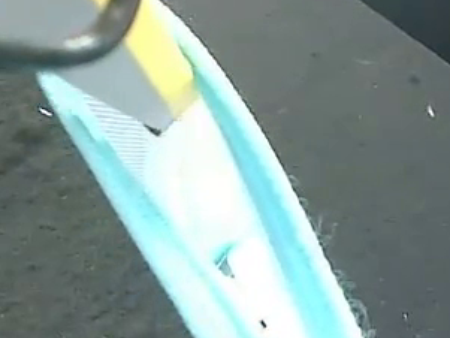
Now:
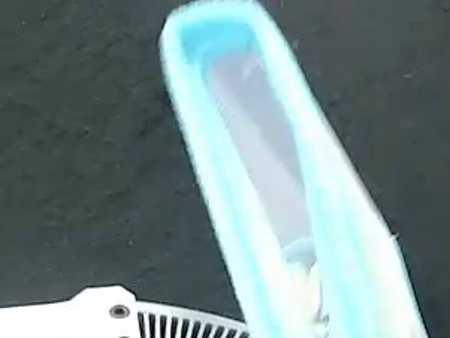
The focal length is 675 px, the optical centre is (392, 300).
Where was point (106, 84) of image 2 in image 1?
out of view
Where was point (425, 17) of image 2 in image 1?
[294, 60]
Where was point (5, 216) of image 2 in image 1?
out of view
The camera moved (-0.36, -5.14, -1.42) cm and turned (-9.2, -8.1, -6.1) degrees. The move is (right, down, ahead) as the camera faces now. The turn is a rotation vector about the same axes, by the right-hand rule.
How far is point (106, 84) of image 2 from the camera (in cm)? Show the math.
In image 1: out of view, so can't triangulate
Depth ≈ 38.7 cm
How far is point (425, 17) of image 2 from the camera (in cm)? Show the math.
In image 1: (294, 60)
Lens distortion: small
Without the rotation = (294, 60) rotated by (9.2, 8.1, 6.1) degrees = (420, -73)
Parallax in y = -73 − 17 = -90 px
Pixels from centre = -73 − 300 = -373 px
Depth = (focal length × move down − pixels from centre × move ahead) ÷ parallax = (675 × (-5.14) − (-373) × (-1.42)) ÷ (-90) = (-3469.5 − 529.66) ÷ (-90) = -3999.16 ÷ (-90) = 44.4 cm
